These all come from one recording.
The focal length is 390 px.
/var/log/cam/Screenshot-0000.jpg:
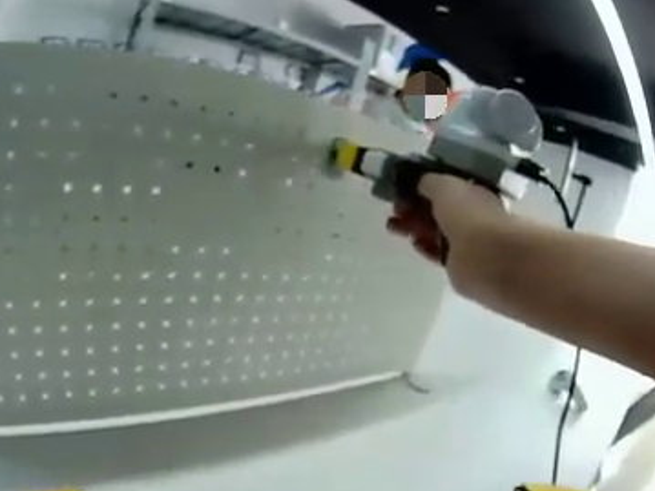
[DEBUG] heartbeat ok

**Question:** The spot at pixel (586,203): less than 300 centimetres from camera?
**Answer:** no

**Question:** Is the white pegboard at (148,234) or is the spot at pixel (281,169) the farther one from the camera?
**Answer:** The farther one is the spot at pixel (281,169).

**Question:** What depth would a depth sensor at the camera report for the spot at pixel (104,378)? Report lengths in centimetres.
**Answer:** 32 centimetres or so.

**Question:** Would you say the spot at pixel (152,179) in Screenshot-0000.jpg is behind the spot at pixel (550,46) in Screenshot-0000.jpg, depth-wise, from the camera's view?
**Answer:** no

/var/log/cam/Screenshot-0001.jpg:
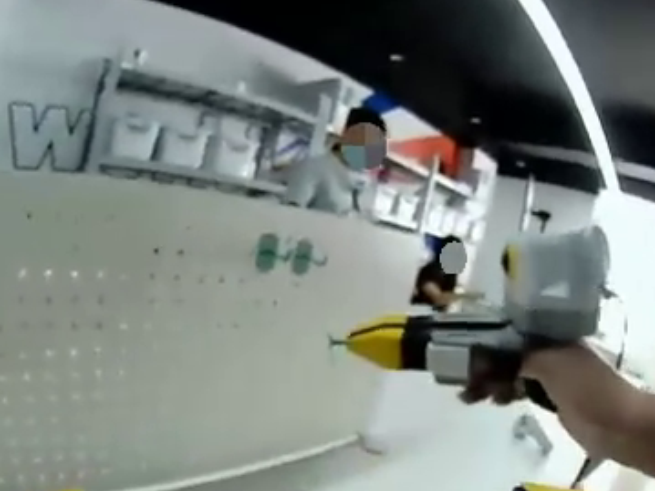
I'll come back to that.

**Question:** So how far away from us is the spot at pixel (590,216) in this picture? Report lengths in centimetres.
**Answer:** The camera is 451 centimetres from the spot at pixel (590,216).

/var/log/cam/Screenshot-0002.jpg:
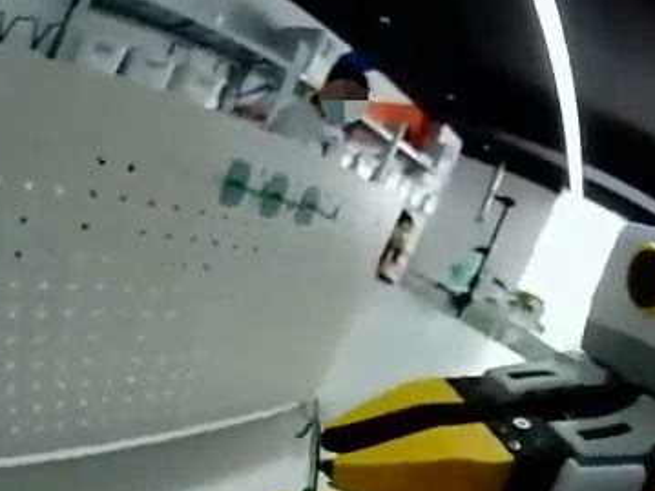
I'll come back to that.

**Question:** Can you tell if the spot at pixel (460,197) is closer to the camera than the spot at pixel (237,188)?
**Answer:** no

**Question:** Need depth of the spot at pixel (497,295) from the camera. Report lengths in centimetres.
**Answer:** Looks like 379 centimetres.

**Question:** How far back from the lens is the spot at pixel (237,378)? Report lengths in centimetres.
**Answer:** I'd estimate 46 centimetres.

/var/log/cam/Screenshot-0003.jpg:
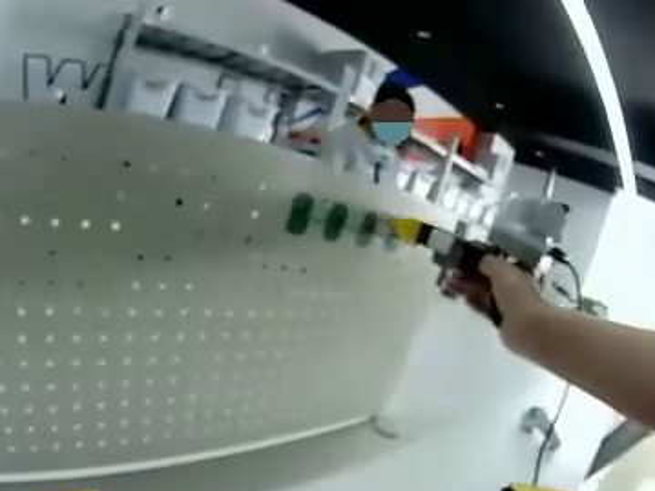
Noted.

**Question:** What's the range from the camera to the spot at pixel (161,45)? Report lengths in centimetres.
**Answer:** 209 centimetres, roughly.

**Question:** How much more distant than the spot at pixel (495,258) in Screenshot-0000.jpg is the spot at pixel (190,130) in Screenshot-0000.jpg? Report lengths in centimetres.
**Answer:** Roughly 9 centimetres.

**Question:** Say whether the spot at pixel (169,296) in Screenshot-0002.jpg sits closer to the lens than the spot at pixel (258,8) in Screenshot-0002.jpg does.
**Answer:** yes

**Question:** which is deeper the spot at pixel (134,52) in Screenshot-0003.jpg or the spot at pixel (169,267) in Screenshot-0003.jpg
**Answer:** It would be the spot at pixel (134,52) in Screenshot-0003.jpg.

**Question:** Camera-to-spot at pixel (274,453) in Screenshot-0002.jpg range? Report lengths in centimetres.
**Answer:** 46 centimetres from the camera.

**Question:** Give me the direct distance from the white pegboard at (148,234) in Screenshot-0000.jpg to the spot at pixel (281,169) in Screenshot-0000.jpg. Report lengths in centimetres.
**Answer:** Roughly 14 centimetres.

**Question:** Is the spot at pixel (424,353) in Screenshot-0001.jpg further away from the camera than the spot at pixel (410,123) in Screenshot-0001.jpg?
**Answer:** no

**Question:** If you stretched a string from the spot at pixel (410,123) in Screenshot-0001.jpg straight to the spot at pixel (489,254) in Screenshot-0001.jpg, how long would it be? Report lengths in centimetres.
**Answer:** approx 216 centimetres

